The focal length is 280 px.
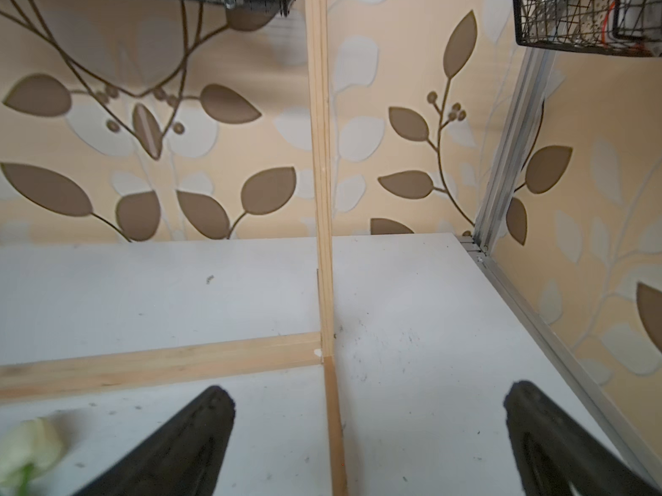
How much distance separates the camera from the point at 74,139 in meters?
0.445

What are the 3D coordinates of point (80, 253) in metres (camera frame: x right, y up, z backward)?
(-0.404, -0.008, -0.517)

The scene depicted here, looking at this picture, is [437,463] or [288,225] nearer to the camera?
[437,463]

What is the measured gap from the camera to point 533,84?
0.396m

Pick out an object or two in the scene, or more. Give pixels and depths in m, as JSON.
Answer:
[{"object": "post", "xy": [321, 170], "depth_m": 0.191}]

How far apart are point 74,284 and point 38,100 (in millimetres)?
233

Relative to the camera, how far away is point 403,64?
1.304 feet

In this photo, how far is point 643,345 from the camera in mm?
280

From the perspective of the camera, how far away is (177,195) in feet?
1.606

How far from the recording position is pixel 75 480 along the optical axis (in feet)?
0.848

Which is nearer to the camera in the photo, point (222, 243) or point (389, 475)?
point (389, 475)

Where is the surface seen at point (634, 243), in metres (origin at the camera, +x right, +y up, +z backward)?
(0.352, 0.004, -0.288)

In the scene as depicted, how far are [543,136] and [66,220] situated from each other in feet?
2.544

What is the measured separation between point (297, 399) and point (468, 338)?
0.733 feet

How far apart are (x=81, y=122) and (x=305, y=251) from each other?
352mm

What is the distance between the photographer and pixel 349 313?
0.395 m

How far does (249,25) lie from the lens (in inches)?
14.86

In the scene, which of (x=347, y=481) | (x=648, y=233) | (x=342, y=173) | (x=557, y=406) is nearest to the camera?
(x=557, y=406)
